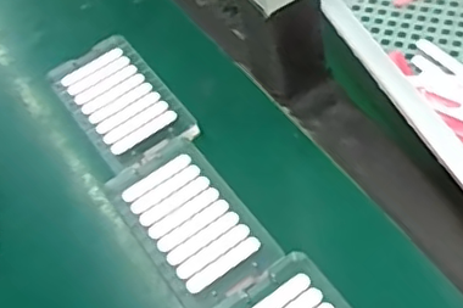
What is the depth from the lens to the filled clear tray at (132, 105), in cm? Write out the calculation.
Edges: (112, 35), (189, 140)
True size parallel to the image plane ≈ 9.6 cm
Size in pixels = √((189 - 112)² + (140 - 35)²) = 130 px
Focal length ≈ 710 px
Depth = focal length × true size / size in pixels = 710 × 9.6 / 130 = 52.4 cm
